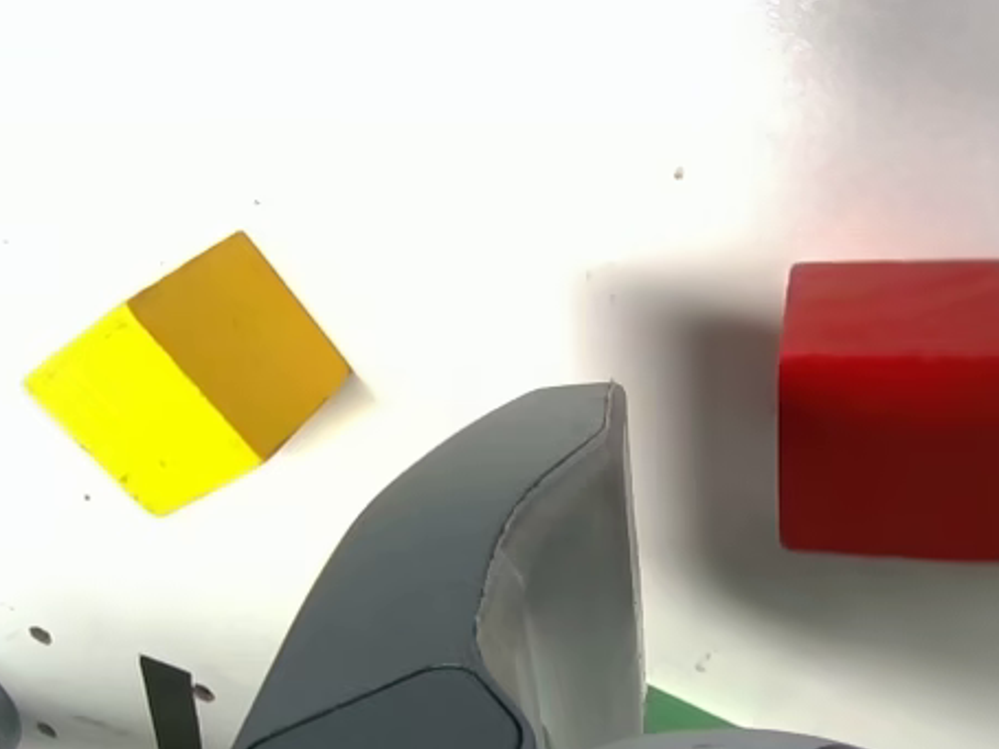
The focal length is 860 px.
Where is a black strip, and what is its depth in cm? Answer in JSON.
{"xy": [165, 684], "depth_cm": 30.7}
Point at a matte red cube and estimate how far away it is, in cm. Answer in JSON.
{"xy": [912, 365], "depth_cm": 13.3}
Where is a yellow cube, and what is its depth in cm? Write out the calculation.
Position in the image: (198, 376)
Edges: (96, 457), (296, 299)
Span in the image = √((296 - 96)² + (457 - 299)²) = 255 px
Physical span ≈ 5.5 cm
Distance = focal length × physical span / span in the image = 860 × 5.5 / 255 = 18.5 cm
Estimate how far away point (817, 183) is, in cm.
15.8
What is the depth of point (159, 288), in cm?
16.8
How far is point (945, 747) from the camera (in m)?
0.233
